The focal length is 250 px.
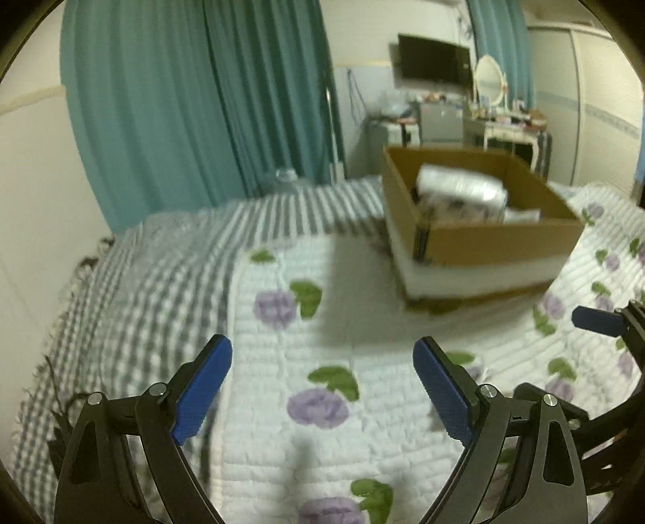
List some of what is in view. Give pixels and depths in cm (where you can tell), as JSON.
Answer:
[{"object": "quilt", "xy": [323, 315], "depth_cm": 24.4}, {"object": "mirror", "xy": [490, 81]}, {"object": "packs", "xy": [460, 192], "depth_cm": 17.5}, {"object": "grey striped blanket", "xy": [161, 258], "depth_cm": 26.7}, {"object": "wall TV", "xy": [433, 59]}]

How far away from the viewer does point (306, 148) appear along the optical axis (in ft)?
6.263

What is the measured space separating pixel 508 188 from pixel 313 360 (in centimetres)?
37.3

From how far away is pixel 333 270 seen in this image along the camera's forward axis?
27.3 cm

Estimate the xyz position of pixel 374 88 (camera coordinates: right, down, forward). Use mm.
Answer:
(436, -1463, 1561)

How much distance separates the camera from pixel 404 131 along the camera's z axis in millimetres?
1436

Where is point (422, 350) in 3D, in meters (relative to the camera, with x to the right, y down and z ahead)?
(0.046, 0.035, 0.100)

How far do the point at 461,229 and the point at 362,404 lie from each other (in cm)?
16.0

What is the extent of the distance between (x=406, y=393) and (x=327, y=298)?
0.400 feet

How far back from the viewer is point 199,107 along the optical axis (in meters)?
1.162

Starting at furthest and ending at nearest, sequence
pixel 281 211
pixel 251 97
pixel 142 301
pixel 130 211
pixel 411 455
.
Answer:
pixel 251 97 > pixel 130 211 > pixel 281 211 > pixel 142 301 > pixel 411 455

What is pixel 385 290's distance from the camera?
0.260 meters

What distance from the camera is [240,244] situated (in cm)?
31.2

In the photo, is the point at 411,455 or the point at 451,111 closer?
the point at 411,455

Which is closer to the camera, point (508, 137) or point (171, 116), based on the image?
point (171, 116)

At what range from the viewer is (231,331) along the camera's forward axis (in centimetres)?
22.6

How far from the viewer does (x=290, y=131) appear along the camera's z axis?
180.3 cm

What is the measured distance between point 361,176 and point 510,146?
1638 mm
